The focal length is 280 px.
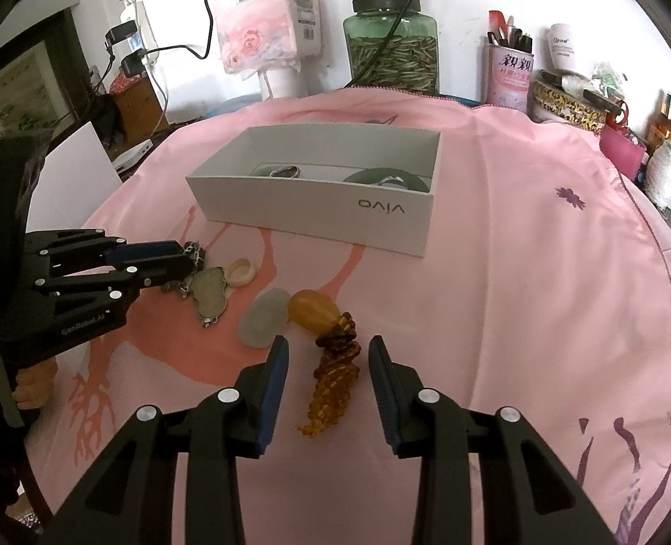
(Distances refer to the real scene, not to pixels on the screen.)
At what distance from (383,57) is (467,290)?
0.933 ft

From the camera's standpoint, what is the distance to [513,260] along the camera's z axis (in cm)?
15.1

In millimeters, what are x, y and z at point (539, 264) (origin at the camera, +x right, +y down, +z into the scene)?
(134, -6, 145)

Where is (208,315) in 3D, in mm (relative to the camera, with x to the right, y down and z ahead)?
(-79, 27, 156)

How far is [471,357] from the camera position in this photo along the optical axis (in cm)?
12.0

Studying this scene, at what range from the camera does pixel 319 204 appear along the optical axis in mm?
163

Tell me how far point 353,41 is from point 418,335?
1.121ft

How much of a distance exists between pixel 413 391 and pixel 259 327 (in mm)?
95

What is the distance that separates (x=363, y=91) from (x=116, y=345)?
34.3 cm

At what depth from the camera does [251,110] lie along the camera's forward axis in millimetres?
339

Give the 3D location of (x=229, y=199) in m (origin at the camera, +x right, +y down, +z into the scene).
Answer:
(-0.079, -0.055, 0.190)

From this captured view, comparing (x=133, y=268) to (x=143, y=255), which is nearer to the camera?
(x=133, y=268)

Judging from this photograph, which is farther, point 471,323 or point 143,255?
point 143,255

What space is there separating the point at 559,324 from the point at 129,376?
0.264m

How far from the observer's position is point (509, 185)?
0.654ft

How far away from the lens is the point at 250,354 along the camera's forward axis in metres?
0.138

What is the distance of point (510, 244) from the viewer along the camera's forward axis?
15.9 centimetres

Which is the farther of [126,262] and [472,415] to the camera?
[126,262]

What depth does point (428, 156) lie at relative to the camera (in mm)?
198

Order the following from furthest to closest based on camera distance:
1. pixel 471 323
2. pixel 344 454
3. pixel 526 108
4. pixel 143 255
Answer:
pixel 526 108, pixel 143 255, pixel 471 323, pixel 344 454

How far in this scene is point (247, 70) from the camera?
0.971 ft

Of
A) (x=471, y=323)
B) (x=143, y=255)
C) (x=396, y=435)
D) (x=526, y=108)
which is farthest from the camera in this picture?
(x=526, y=108)

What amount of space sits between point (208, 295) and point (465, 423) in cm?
16.1
